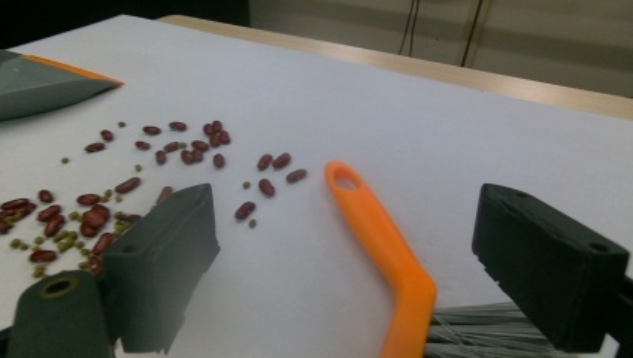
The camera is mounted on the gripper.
The spot at pixel (114, 287) or the spot at pixel (302, 146), farther from camera?
(A) the spot at pixel (114, 287) (B) the spot at pixel (302, 146)
Answer: B
Between the spot at pixel (208, 315) and the spot at pixel (133, 217), what's closest to the camera?
(A) the spot at pixel (208, 315) (B) the spot at pixel (133, 217)
Answer: A
Compare the depth of the spot at pixel (415, 315) and the spot at pixel (562, 73); which is closer to the camera?
(A) the spot at pixel (562, 73) (B) the spot at pixel (415, 315)
Answer: B
How long would a straight line from the spot at pixel (415, 315) to the spot at pixel (79, 188) be?
(A) 144 mm (B) 237 mm
Answer: B
From where this photo was taken, how far away is the spot at pixel (79, 188)?
(A) 145 mm (B) 367 mm (C) 231 mm
Answer: C
